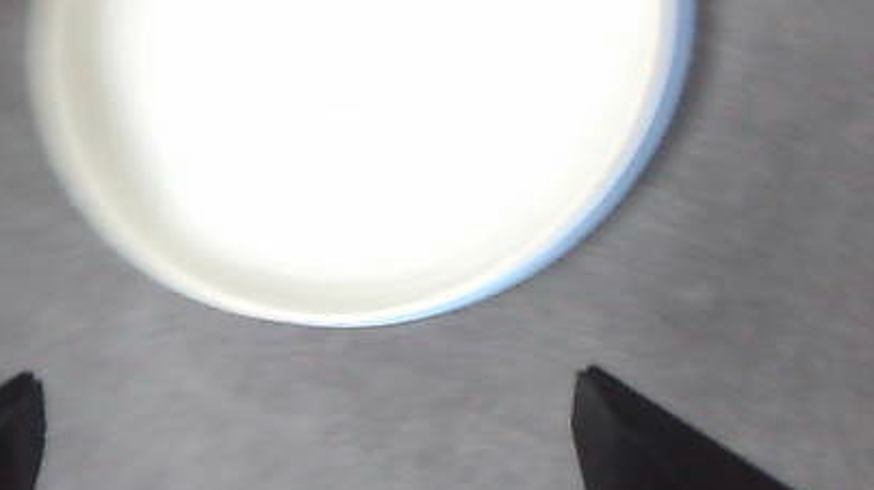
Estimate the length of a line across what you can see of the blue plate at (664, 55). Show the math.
Real size ≈ 24.2 cm
Edges: (29, 33), (695, 33)
Apparent size = 695 − 29 = 666 px
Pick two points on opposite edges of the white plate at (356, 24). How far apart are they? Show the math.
Real size ≈ 24.2 cm
Edges: (29, 32), (692, 32)
Apparent size = 692 − 29 = 663 px
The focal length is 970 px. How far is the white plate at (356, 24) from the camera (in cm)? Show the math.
Distance from the camera = focal length × real size ÷ apparent size = 970 × 24.2 ÷ 663 = 35.4 cm
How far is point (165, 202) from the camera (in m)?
0.34
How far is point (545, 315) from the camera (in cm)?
30.6
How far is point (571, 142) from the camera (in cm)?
31.2
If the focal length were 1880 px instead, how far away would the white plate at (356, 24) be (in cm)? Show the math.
Distance from the camera = focal length × real size ÷ apparent size = 1880 × 24.2 ÷ 663 = 68.6 cm
